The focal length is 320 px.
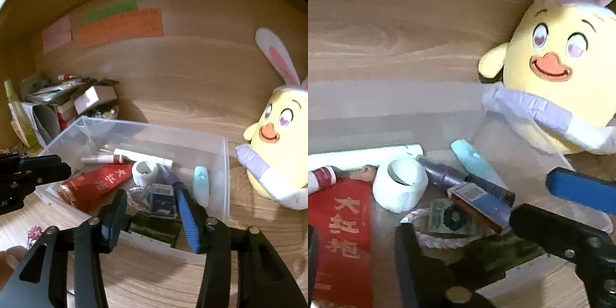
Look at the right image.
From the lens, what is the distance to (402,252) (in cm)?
10.4

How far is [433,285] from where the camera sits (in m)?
0.088

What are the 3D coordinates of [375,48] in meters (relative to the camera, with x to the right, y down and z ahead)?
(-0.086, -0.110, 0.315)

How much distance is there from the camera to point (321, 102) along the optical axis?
20.0cm

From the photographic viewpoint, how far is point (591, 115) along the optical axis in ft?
1.015

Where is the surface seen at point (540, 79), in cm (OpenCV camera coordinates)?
(8.3, -7.4, 32.0)

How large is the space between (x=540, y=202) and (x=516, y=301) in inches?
3.29

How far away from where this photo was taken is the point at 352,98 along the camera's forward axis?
8.36 inches

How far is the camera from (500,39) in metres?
0.398

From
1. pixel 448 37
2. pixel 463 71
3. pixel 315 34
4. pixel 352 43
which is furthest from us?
pixel 463 71

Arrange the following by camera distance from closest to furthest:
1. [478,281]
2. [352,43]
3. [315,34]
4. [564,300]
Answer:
[478,281] → [564,300] → [315,34] → [352,43]

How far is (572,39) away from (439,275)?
0.927 feet

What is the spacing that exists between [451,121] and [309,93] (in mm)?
137

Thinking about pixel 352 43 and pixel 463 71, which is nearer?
pixel 352 43

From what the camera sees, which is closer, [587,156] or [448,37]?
[448,37]

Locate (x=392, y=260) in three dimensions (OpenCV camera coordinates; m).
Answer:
(-0.045, 0.074, 0.209)

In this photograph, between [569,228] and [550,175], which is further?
[550,175]

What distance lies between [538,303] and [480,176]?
0.397 feet

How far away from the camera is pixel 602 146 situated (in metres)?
0.304

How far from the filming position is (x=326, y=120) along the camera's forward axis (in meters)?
0.213

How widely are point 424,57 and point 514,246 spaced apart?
237 mm

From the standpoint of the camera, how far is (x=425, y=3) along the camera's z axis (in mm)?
309

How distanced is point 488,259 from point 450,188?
7.2 centimetres
